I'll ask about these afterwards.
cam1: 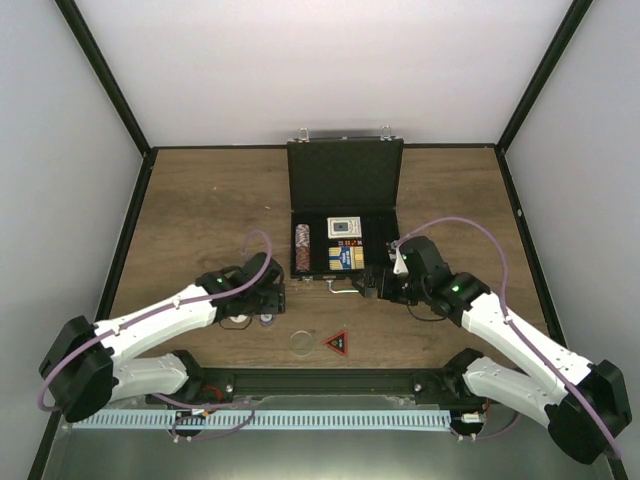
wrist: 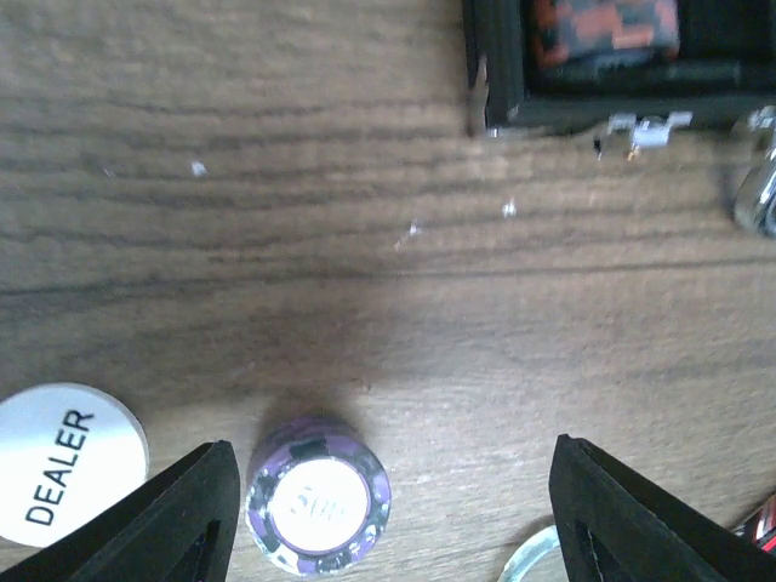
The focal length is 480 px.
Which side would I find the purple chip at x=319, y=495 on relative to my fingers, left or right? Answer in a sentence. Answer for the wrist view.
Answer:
The lateral correction needed for the purple chip at x=319, y=495 is to the left.
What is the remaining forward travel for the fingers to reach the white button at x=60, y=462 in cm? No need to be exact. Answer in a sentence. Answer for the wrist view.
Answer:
Along the gripper's pointing direction, the white button at x=60, y=462 lies ahead of the fingertips by 3 centimetres.
